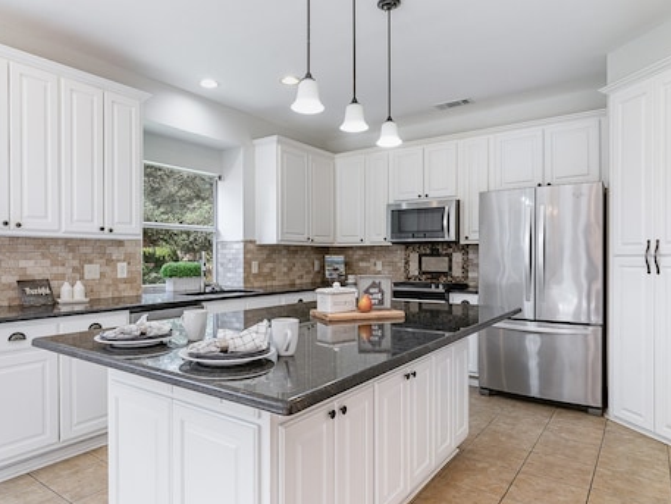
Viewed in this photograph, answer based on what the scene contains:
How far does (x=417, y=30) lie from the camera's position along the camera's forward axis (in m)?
3.12

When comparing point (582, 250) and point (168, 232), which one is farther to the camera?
point (168, 232)

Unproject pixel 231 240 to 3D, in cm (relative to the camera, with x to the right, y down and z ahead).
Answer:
(-111, -12, 477)

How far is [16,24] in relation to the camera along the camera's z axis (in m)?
2.87

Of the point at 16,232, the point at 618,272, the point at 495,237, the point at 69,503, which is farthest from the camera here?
the point at 495,237

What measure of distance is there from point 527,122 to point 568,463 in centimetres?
287

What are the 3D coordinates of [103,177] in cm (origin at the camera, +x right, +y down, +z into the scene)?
(-165, -53, 316)

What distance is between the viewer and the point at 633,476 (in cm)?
258

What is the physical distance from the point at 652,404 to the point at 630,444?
1.05 feet

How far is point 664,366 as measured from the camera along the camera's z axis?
3.07 meters

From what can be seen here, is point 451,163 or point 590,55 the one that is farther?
point 451,163

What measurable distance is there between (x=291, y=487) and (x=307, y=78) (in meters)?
1.76

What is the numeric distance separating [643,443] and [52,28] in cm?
474

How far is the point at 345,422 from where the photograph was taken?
1613mm

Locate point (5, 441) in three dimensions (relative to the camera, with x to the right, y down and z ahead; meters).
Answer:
(-1.80, 1.03, 2.35)

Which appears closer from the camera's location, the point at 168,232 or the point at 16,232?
the point at 16,232

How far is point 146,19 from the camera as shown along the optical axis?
9.46 ft

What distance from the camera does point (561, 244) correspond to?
12.2ft

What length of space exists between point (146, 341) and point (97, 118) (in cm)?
222

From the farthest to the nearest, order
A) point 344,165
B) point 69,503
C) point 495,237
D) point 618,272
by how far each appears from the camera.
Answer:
point 344,165 → point 495,237 → point 618,272 → point 69,503

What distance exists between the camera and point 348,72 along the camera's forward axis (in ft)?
12.5

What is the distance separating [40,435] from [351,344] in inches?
81.4

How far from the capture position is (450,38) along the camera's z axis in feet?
10.7
